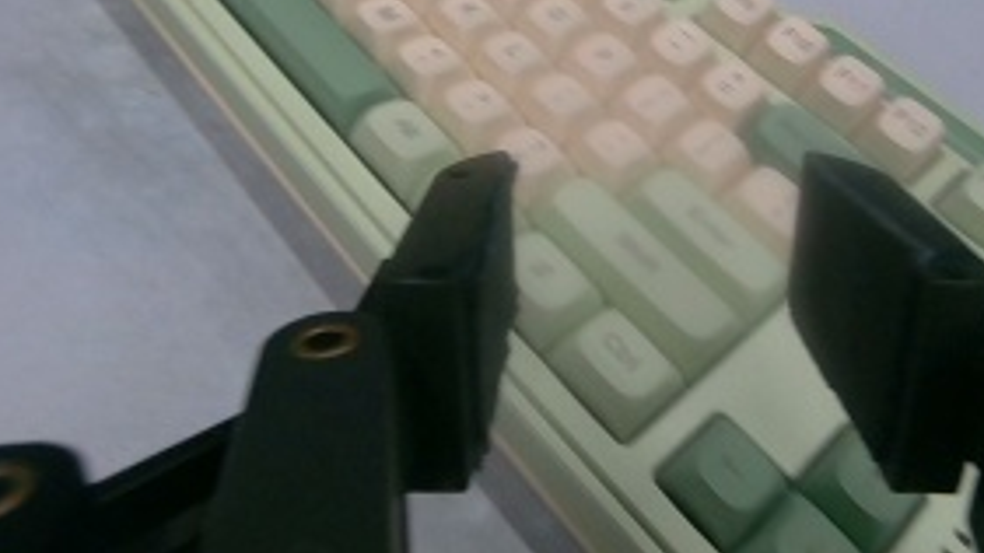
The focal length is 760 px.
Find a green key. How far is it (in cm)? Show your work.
Location: (723, 481)
Endpoints: (686, 444), (758, 516)
Span in pixels = √((758 - 686)² + (516 - 444)²) = 102 px
Real span ≈ 1.7 cm
Distance from the camera = focal length × real span / span in pixels = 760 × 1.7 / 102 = 12.7 cm
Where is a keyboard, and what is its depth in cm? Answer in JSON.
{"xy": [428, 5], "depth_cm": 20.5}
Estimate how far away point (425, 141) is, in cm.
17.1
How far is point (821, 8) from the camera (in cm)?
29.4
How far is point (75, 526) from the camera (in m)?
0.057
